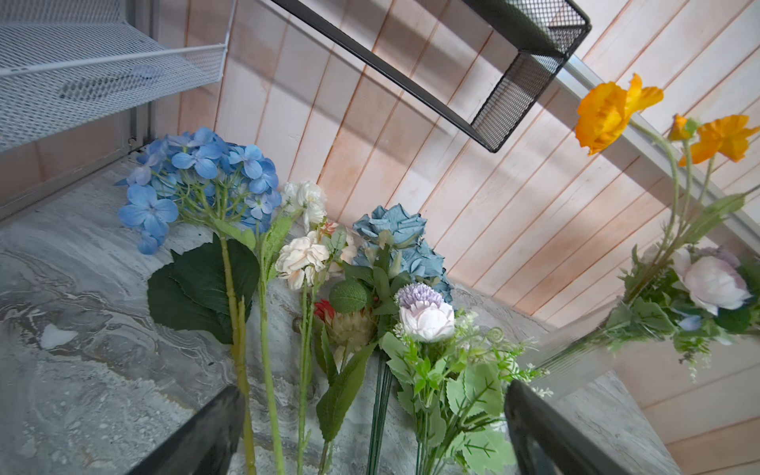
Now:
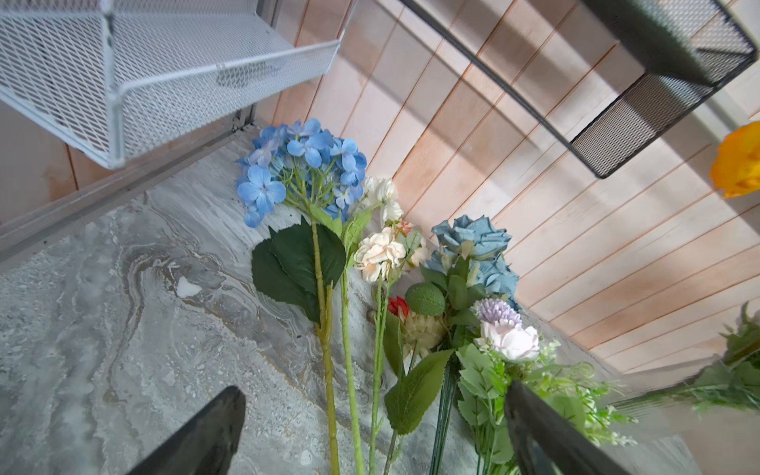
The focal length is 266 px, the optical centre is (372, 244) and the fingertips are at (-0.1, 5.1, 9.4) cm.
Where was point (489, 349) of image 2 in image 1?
[401, 334]
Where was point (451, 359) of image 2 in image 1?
[379, 352]
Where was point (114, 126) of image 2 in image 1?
out of view
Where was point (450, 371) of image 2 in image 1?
[384, 365]
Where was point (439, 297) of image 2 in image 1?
[360, 292]
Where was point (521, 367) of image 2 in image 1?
[439, 345]
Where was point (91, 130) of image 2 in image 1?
out of view
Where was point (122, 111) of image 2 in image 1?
out of view
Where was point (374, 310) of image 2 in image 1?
[300, 318]
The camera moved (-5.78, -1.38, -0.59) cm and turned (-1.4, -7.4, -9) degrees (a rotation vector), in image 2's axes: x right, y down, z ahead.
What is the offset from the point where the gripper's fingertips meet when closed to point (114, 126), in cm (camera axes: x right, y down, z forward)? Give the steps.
Match in image 1: out of view, so can't triangulate
Depth by eye: about 13.0 cm
Right of the camera: about -12.6 cm
Down from the camera: about -5.5 cm
Offset = (right, down, depth) - fingertips = (-12.6, -5.5, 13.0) - (-0.1, 5.1, 9.4) = (-12.5, -10.6, 3.6) cm
Between the fingers? no
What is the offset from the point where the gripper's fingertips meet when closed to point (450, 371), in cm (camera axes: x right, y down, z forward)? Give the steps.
Match in image 1: (384, 365)
Lens distortion: small
Corrected for the turn = (384, 365) rotated by (1.4, 7.4, 9) degrees = (400, 361)
Shift in x = 400 - 450 = -50 px
Pixels from centre = 400 - 372 = 28 px
Depth = (focal length * move right - pixels from centre * move ahead) / shift = (266 * (-5.78) - 28 * (-0.59)) / (-50) = (-1537.48 - (-16.52)) / (-50) = -1520.96 / (-50) = 30.4 cm
Right of the camera: about 9.0 cm
Down from the camera: about 13.5 cm
Offset = (right, down, depth) - fingertips = (9.0, 13.5, 30.4) - (-0.1, 5.1, 9.4) = (9.1, 8.4, 21.0) cm
Between the fingers? no
